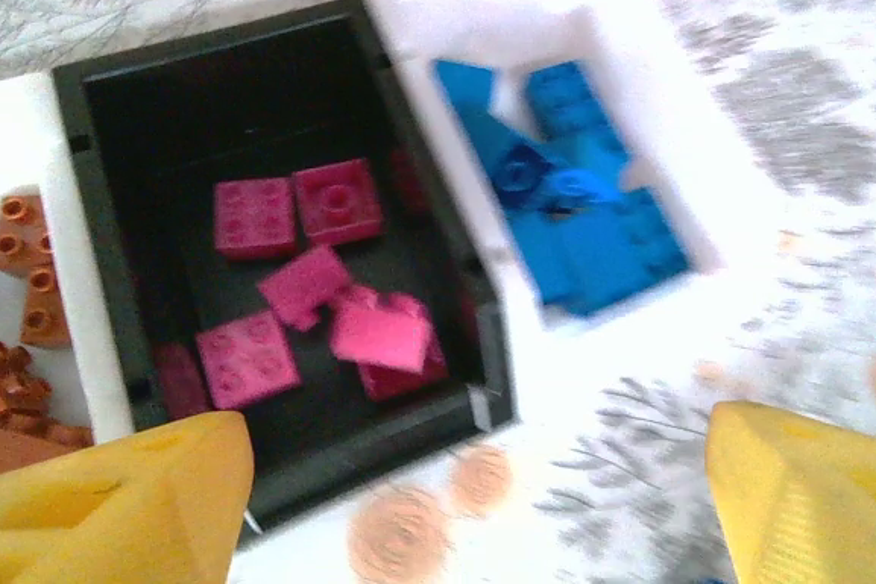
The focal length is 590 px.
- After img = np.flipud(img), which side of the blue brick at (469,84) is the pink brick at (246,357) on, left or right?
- Left
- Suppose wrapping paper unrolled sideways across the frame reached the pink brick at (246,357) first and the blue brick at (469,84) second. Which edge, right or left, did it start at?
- Left
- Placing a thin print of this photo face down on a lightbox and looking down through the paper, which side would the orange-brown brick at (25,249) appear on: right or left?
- Right
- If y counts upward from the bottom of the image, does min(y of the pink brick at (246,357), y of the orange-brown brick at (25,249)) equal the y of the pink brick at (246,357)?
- Yes
